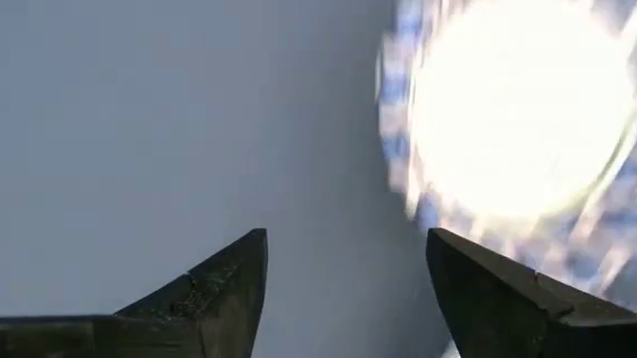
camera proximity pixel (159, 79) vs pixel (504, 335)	pixel (504, 335)
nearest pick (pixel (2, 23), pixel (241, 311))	pixel (241, 311)
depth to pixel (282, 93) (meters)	0.19
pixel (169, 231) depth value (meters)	0.19
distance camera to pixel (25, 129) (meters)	0.18
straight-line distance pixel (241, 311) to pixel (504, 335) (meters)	0.05
